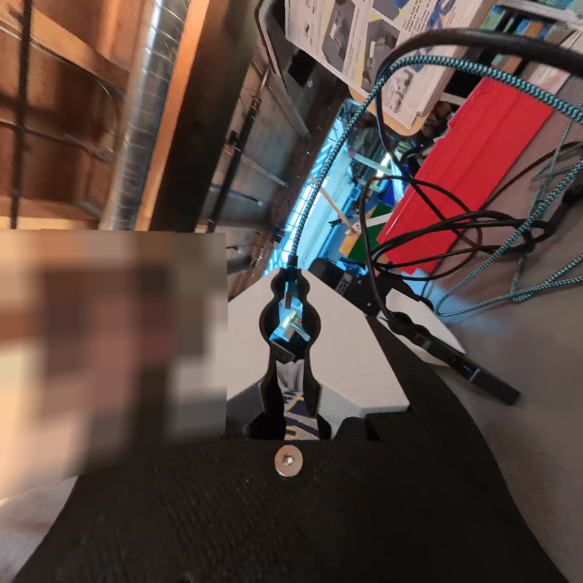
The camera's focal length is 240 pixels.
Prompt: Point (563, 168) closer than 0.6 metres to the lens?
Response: Yep

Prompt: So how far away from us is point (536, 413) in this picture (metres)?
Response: Estimated at 0.14 metres.

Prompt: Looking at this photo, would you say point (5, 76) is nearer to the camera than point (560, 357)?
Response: Nope

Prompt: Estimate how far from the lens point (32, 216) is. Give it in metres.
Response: Maybe 1.86 metres.

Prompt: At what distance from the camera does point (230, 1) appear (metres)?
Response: Maybe 2.07 metres.

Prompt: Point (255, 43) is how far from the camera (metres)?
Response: Around 2.29 metres.

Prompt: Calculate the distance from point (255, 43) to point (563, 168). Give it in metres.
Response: I get 3.07 metres.

